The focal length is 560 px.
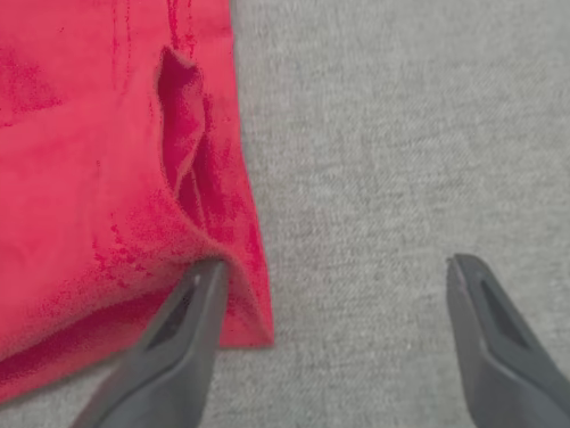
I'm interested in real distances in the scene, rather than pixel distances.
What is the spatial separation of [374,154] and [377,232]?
0.02m

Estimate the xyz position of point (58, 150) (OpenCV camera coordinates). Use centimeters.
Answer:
(-6.2, -1.7, 15.7)

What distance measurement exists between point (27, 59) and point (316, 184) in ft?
0.33

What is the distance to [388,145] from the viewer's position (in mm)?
145

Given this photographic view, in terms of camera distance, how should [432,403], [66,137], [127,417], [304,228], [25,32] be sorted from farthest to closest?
[25,32]
[66,137]
[304,228]
[432,403]
[127,417]

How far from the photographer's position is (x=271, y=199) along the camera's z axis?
5.60 inches

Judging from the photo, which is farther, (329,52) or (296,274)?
(329,52)

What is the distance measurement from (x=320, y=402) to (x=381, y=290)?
28 mm

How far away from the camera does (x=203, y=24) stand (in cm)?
17.3

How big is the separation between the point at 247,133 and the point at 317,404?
0.07 meters

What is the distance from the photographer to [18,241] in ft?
0.47

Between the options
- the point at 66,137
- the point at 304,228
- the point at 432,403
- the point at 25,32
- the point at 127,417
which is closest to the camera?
the point at 127,417

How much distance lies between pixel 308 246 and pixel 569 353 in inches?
2.42

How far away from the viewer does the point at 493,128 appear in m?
0.14

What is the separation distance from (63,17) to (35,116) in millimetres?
39

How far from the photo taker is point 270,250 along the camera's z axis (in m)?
0.14

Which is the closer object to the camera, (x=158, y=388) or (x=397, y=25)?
(x=158, y=388)

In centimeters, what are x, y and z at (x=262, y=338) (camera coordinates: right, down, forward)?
(-0.5, 2.8, 12.6)

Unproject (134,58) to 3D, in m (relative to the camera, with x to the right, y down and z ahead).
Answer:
(-0.045, -0.046, 0.171)

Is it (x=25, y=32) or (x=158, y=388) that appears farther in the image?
(x=25, y=32)

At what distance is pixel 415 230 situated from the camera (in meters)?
0.13

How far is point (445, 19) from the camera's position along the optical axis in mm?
167

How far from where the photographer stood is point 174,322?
0.299 feet
